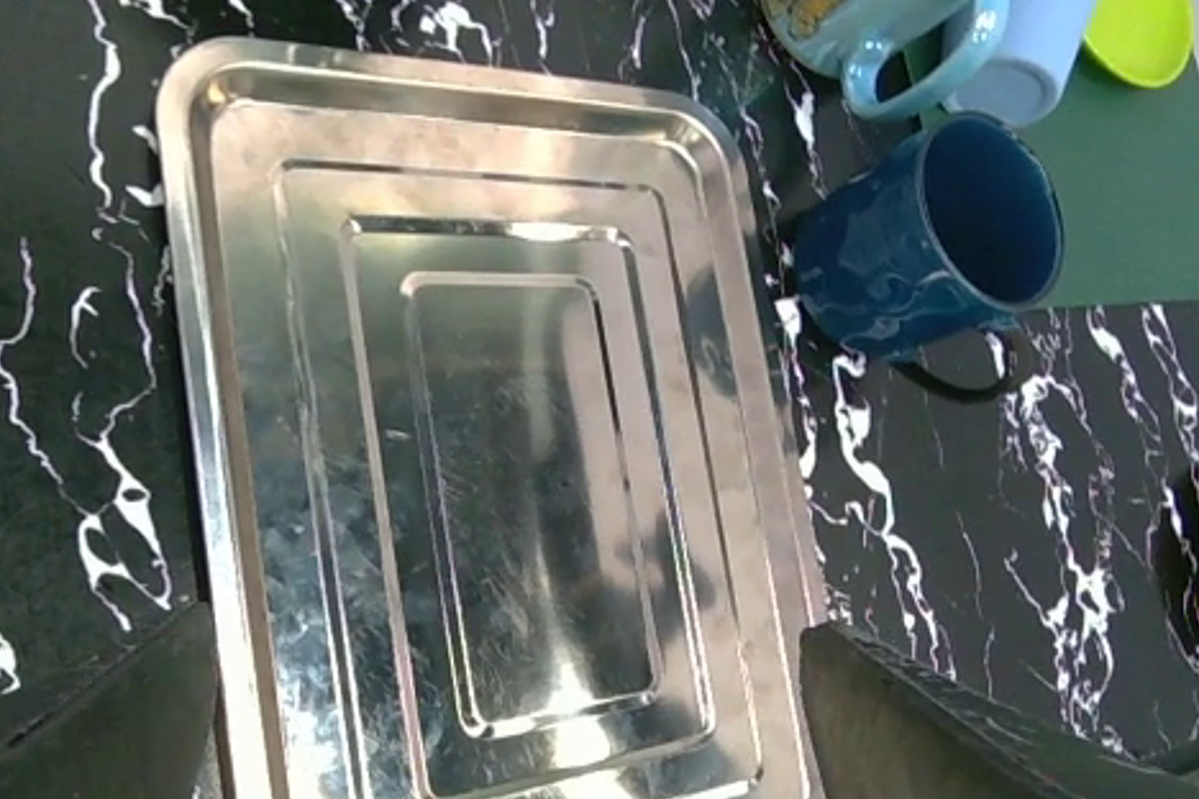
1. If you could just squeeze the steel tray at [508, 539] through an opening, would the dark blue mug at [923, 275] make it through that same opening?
Yes
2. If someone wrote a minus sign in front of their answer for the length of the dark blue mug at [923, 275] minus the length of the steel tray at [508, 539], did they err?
No
